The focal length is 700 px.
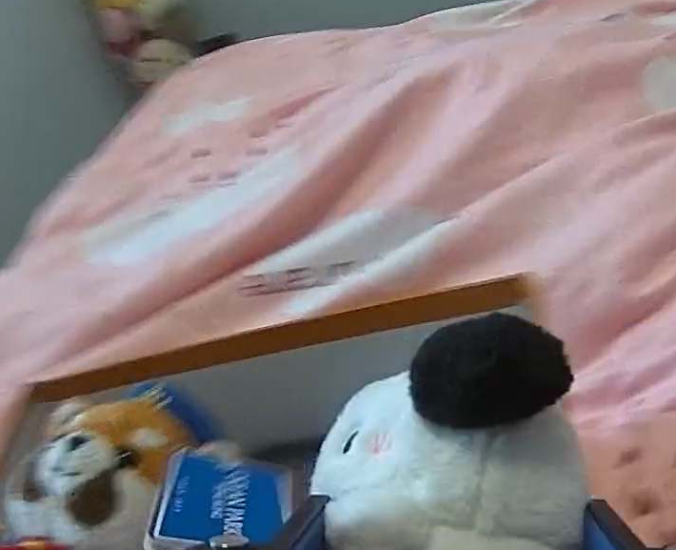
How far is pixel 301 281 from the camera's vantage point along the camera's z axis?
53.0cm

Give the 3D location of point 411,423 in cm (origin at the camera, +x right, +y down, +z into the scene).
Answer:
(1.4, 2.8, 13.5)

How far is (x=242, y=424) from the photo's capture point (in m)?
0.390

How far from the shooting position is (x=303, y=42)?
1.077 metres

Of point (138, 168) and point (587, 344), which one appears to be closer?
point (587, 344)

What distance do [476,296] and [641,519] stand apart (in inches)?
5.19

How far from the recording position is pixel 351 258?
52.4cm

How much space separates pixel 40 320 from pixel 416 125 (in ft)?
1.150

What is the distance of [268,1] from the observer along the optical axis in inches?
82.44

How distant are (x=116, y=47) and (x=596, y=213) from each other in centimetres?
196.0

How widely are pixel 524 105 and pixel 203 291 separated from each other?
0.932 feet

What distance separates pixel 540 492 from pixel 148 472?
0.436 feet

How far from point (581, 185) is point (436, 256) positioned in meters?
0.110

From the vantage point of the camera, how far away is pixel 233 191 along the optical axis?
620 mm

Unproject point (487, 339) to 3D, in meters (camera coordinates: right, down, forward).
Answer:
(0.027, 0.012, 0.126)

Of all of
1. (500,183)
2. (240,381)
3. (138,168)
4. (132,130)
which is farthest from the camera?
(132,130)

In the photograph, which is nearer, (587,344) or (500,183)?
(587,344)

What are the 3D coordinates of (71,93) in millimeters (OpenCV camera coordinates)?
(-794, -536, 1960)

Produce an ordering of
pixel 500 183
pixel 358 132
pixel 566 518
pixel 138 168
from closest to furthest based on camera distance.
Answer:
pixel 566 518, pixel 500 183, pixel 358 132, pixel 138 168

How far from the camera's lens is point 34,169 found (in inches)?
71.51

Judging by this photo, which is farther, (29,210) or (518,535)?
(29,210)

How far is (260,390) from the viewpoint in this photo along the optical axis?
0.372m

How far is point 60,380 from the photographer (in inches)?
15.17
